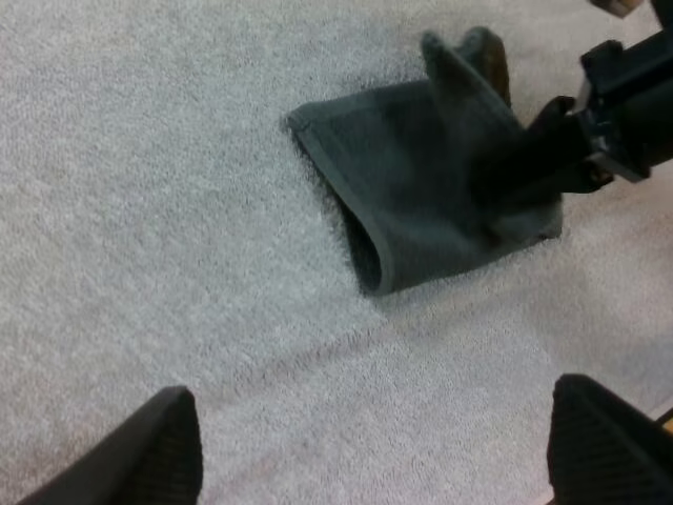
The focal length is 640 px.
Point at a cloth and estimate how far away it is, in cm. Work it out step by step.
Location: (398, 149)
Edges: (396, 85), (469, 270)
Size in pixels = sqrt((469 - 396)^2 + (270 - 85)^2) = 199 px
Physical size ≈ 13.4 cm
Distance = focal length * physical size / size in pixels = 640 * 13.4 / 199 = 43.1 cm
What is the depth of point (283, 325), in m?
0.354
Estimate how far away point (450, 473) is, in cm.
37.2
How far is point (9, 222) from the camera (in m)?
0.310
